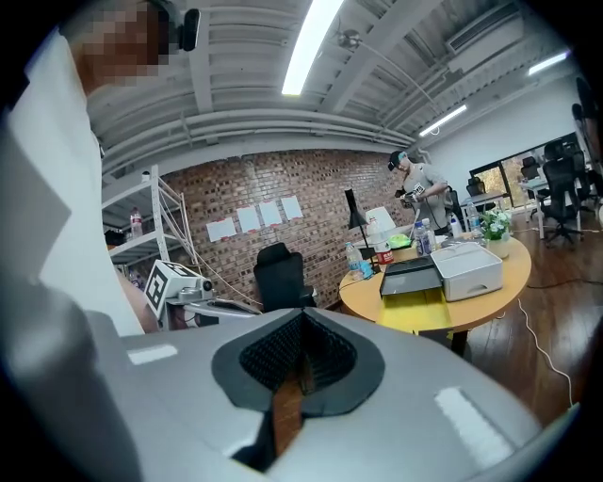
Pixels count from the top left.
nearer of the drawer located at [415, 300] and the spot at [370, 277]:
drawer located at [415, 300]
estimated depth of the spot at [202, 136] (m):
1.3
the spot at [242, 281] camera distance (m):
1.5
farther from lens, the spot at [187, 224] or the spot at [405, 289]:
spot at [187, 224]
the spot at [187, 264] distance from lens (m):
1.3
the spot at [244, 240] z-depth (m):
1.6
3D distance between the drawer located at [415, 300] and the spot at [242, 281] (m):
1.6
